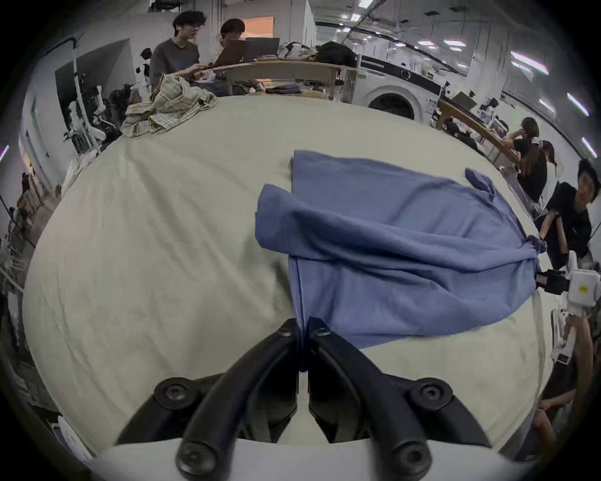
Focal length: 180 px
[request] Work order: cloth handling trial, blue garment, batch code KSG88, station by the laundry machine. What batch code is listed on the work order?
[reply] KSG88
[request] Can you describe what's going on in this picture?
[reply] A black gripper is holding the edge of a piece of blue fabric on a pale covered table, and another gripper is at the fabric's right side. Behind it, people sit at laptops in a bright indoor workspace with a front-loading machine and rows of ceiling lights.
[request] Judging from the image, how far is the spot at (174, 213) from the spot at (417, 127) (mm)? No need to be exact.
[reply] 862
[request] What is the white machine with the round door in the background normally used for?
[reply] It looks like a front-loading laundry machine, normally used for washing or drying clothes.
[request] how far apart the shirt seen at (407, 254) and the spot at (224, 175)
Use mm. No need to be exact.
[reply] 249
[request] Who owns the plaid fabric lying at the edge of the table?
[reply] Can't tell from the photo.
